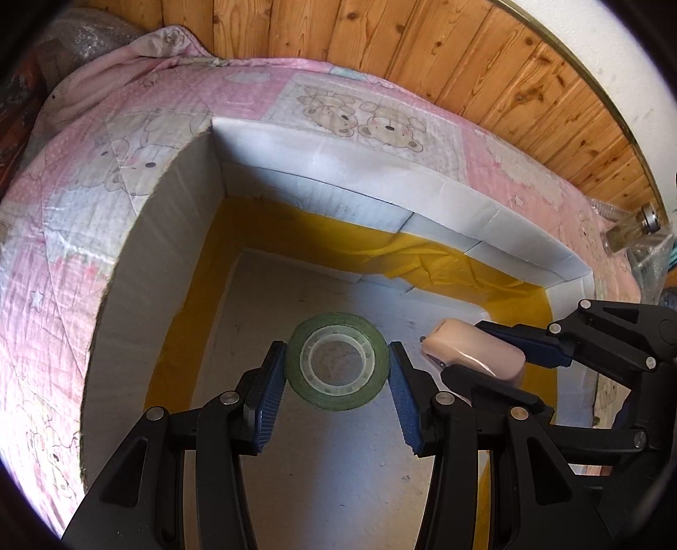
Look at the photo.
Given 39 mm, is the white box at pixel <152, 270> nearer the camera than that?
no
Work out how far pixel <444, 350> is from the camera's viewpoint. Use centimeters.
The depth is 12.3 cm.
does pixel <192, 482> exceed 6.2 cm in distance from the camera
yes
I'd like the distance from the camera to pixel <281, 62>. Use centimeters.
28.2 cm or so.
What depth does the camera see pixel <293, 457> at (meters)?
Somewhere near 0.150 m.
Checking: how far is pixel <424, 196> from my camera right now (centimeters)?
The camera is 9.5 cm from pixel <424, 196>.
